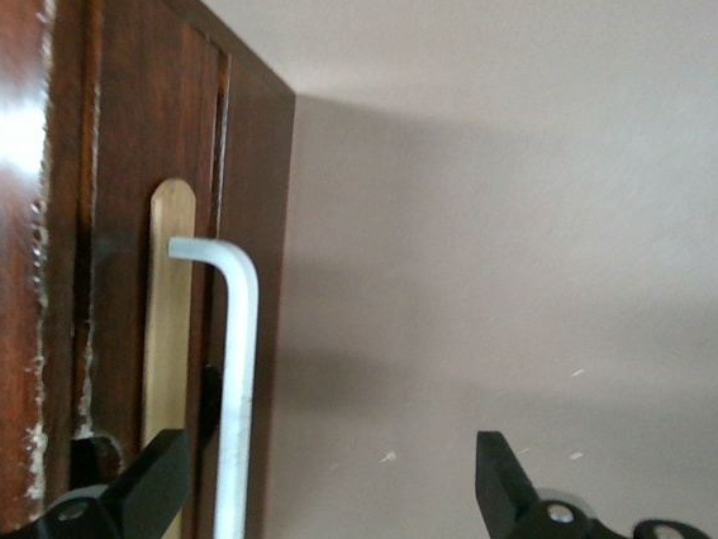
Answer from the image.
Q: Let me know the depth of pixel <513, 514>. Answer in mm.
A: ~114 millimeters
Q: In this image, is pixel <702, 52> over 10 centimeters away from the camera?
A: yes
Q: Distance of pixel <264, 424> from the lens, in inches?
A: ~13 inches
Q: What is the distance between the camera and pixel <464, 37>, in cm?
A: ~30 centimeters
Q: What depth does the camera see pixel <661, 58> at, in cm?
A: ~29 centimeters
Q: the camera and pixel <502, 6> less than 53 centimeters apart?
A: yes
